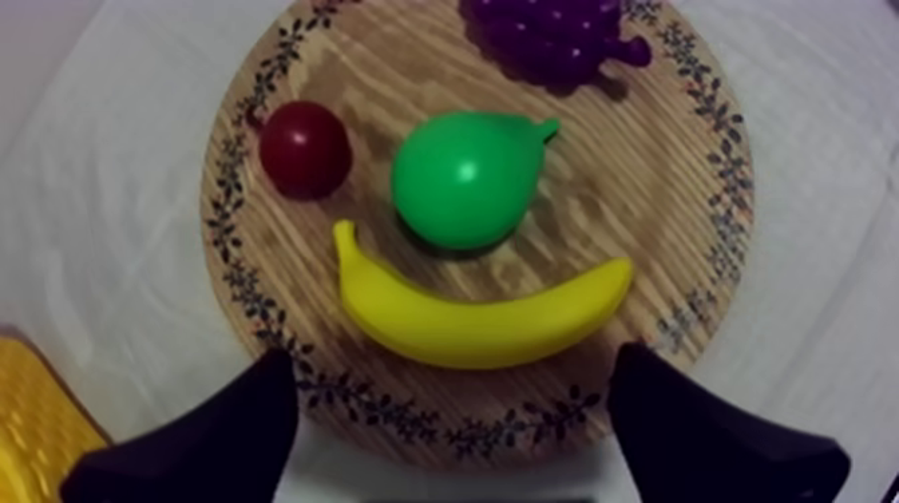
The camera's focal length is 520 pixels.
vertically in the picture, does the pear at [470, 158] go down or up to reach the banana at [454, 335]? down
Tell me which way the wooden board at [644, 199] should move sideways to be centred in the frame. left
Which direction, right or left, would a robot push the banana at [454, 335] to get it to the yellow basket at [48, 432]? left
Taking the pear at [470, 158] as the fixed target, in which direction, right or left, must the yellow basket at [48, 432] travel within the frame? right
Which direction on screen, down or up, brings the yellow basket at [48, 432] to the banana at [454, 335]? up
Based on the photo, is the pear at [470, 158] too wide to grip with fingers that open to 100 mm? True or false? False.
